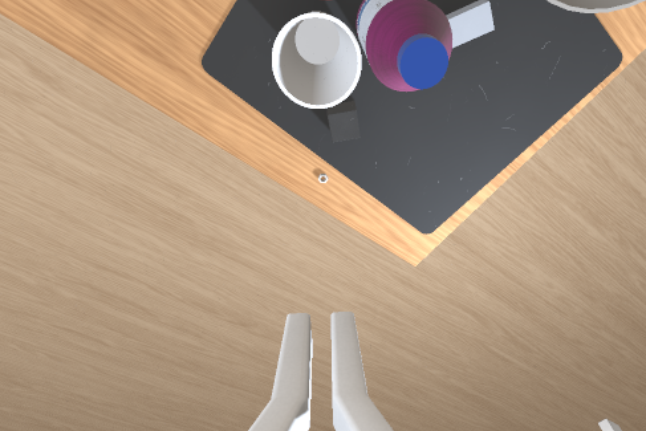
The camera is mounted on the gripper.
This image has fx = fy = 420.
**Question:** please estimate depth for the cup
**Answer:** Roughly 40.1 centimeters

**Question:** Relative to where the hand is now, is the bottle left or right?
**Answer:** Right

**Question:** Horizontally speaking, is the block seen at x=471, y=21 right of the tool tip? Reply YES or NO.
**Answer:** YES

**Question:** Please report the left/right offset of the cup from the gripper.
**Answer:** 0.7 centimeters to the left

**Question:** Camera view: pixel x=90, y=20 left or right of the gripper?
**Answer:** Left

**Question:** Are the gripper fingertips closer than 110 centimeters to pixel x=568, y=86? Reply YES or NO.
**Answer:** YES

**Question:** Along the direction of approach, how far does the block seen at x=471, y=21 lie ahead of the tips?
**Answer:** Roughly 32.7 centimeters

